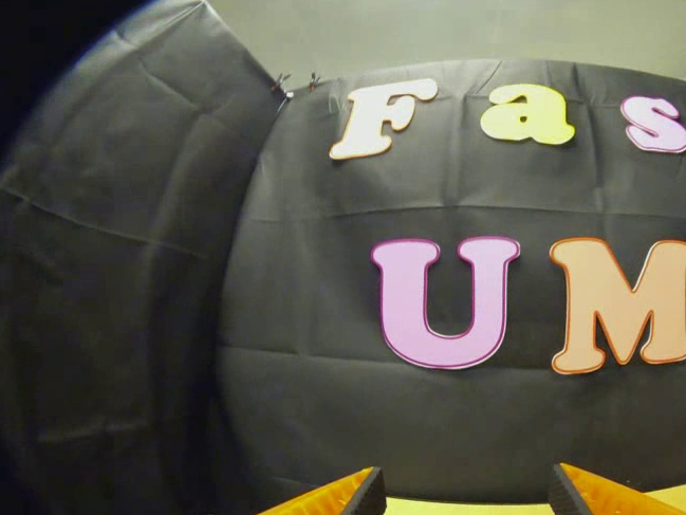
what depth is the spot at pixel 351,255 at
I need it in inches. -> about 29.4 in
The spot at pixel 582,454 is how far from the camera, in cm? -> about 40.6 cm
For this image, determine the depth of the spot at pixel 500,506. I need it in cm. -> about 41.1 cm
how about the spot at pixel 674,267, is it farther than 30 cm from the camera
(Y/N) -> Y
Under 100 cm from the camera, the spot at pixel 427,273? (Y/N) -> Y
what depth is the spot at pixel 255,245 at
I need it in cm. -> about 87.8 cm
